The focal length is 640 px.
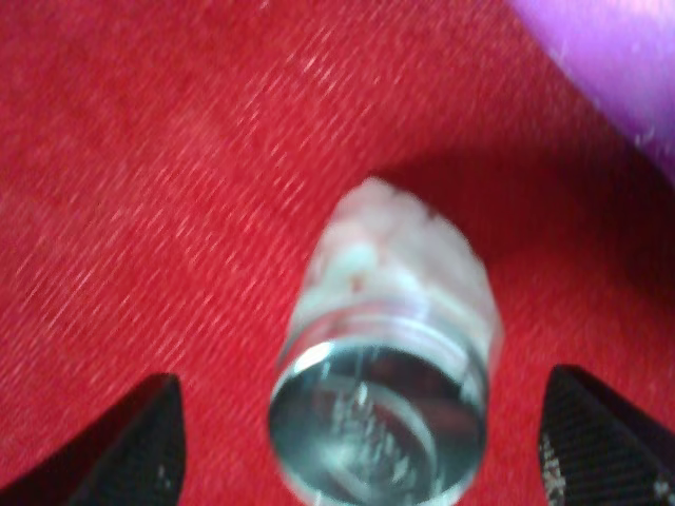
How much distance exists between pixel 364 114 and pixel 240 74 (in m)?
0.032

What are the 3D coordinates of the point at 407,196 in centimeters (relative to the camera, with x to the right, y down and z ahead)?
(1.6, -1.5, 16.2)

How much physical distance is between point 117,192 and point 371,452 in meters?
0.115

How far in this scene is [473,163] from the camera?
16.1 centimetres

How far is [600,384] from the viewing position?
112mm

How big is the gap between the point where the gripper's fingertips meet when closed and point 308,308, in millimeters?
30

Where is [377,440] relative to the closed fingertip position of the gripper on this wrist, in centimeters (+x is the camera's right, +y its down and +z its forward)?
(0.1, -0.5, -3.7)

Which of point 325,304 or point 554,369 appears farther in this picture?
point 554,369

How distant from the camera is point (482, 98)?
15.6cm

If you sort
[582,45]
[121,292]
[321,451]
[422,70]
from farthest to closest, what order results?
1. [121,292]
2. [422,70]
3. [582,45]
4. [321,451]

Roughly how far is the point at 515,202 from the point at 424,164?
25 millimetres

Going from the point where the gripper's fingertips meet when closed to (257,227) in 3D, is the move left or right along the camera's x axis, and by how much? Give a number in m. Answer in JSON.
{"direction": "left", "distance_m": 0.026}

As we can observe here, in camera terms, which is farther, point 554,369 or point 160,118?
point 160,118

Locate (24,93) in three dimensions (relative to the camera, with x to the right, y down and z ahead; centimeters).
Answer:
(-8.2, -4.2, 16.6)

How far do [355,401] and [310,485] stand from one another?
16 mm

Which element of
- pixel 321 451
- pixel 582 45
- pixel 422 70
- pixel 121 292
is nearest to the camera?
pixel 321 451

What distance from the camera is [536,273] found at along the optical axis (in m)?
0.169

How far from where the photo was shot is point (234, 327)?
183 millimetres

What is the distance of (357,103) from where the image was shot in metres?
0.159

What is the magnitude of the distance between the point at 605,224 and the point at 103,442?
127 mm

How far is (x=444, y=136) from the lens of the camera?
160mm

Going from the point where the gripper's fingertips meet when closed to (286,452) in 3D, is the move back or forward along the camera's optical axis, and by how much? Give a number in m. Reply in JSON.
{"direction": "back", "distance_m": 0.032}

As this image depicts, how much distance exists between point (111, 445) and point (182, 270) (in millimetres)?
89

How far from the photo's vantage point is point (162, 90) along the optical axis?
6.41 inches

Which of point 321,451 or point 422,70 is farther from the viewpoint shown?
point 422,70

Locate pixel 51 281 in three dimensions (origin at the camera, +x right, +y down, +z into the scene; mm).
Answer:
(-83, 7, 183)

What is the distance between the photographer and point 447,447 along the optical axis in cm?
8.7
